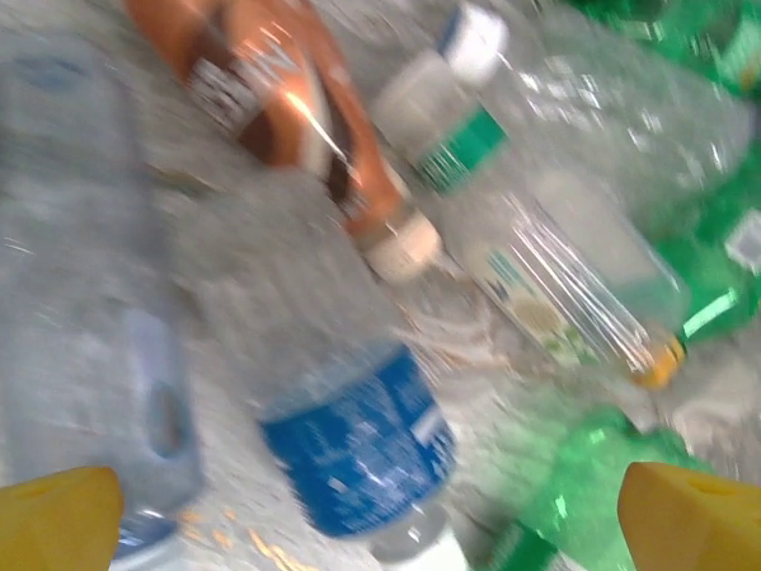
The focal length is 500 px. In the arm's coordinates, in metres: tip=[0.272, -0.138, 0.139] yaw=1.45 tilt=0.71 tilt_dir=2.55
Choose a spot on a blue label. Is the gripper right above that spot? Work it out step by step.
Blue label: at (348, 445)
Where the gripper would land: (283, 450)
Error right in the picture: about 0.018 m
Error up in the picture: about 0.002 m
Picture right, in the arm's axes = (cos(yaw), sin(yaw)) = (cos(1.45), sin(1.45)) = (0.121, 0.993)
Picture up, in the arm's axes = (-sin(yaw), cos(yaw)) = (-0.993, 0.121)
Move = error right * picture right + error up * picture up = 0.018 * (0.121, 0.993) + 0.002 * (-0.993, 0.121) = (0.000, 0.018) m
Goal = tip + move = (0.272, -0.138) + (0.000, 0.018) = (0.272, -0.120) m
Length of the move = sqrt(0.000^2 + 0.018^2) = 0.018 m
Lined up (within 0.02 m)? 0.018 < 0.02, so yes
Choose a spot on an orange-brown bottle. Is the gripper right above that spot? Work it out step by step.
Orange-brown bottle: at (285, 103)
Where the gripper would land: (283, 450)
Error right in the picture: about -0.004 m
Error up in the picture: about 0.119 m
Picture right, in the arm's axes = (cos(yaw), sin(yaw)) = (cos(1.45), sin(1.45)) = (0.121, 0.993)
Picture up, in the arm's axes = (-sin(yaw), cos(yaw)) = (-0.993, 0.121)
Move = error right * picture right + error up * picture up = -0.004 * (0.121, 0.993) + 0.119 * (-0.993, 0.121) = (-0.119, 0.010) m
Goal = tip + move = (0.272, -0.138) + (-0.119, 0.010) = (0.153, -0.128) m
Length of the move = sqrt((-0.119)^2 + 0.010^2) = 0.119 m
Lined up (within 0.02 m)? 0.119 >= 0.02, so no
